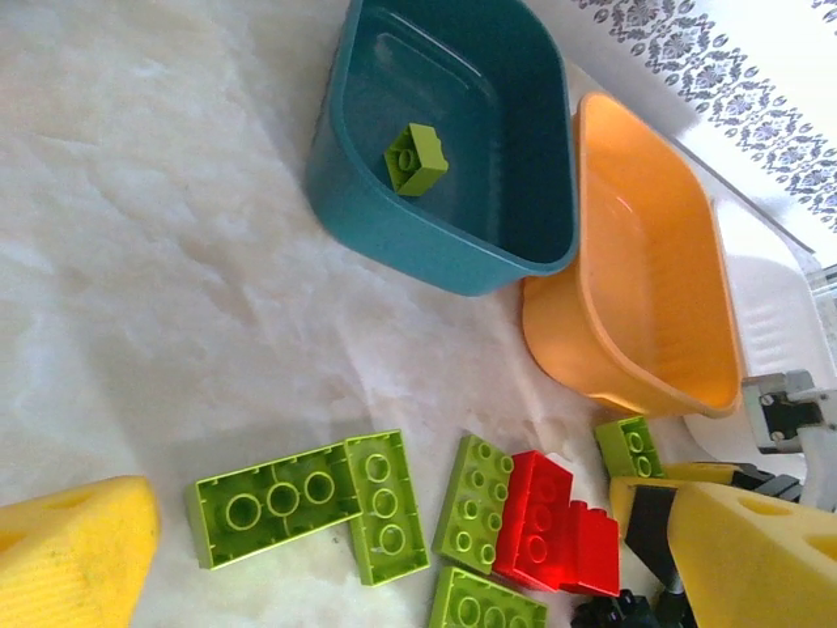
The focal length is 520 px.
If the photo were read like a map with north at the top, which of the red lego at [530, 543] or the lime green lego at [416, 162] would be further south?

The red lego.

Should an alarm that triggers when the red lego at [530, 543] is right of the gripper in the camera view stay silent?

No.

